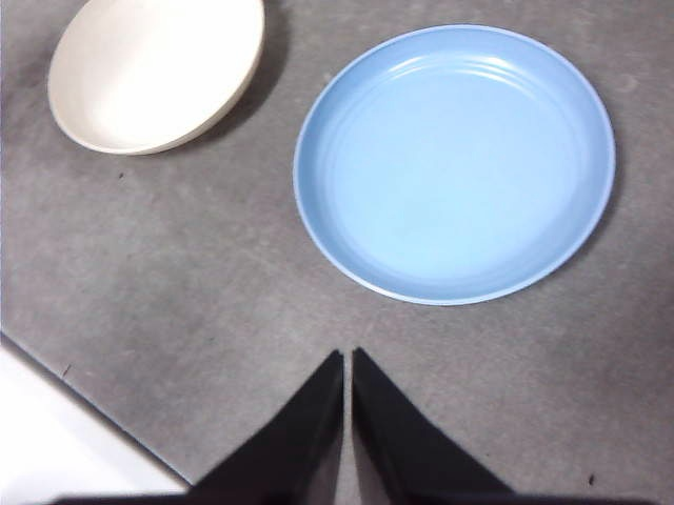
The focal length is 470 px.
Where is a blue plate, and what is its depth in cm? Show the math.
Pixel: (455, 164)
Endpoints: (293, 165), (615, 165)
Span in the image = 615 - 293 = 322 px
True span ≈ 20.0 cm
Distance from the camera = focal length × true span / span in the image = 470 × 20.0 / 322 = 29.2 cm
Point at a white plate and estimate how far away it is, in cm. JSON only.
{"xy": [157, 73], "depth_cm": 41.4}
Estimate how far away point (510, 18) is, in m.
0.355
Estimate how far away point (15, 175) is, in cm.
42.2
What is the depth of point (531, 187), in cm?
30.6
